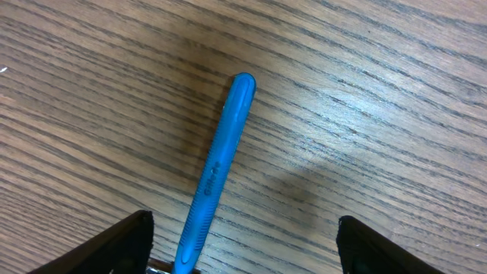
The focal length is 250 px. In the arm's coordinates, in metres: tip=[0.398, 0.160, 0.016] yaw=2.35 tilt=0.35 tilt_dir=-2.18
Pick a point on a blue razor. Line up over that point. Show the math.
Blue razor: at (239, 99)
Going straight down, the gripper lands at: (245, 202)
Error right in the image ≈ -0.002 m
Error up in the image ≈ 0.048 m
Image right, in the arm's axes = (cos(yaw), sin(yaw)) = (cos(2.35), sin(2.35)) = (-0.703, 0.711)
Image up, in the arm's axes = (-sin(yaw), cos(yaw)) = (-0.711, -0.703)
Move = error right · image right + error up · image up = -0.002 · (-0.703, 0.711) + 0.048 · (-0.711, -0.703) = (-0.033, -0.035) m
Target = tip + move = (0.398, 0.160) + (-0.033, -0.035) = (0.365, 0.125) m
Length of the move = √((-0.033)² + (-0.035)²) = 0.048 m
Lined up already (within 0.02 m)? 0.048 ≥ 0.02, so no
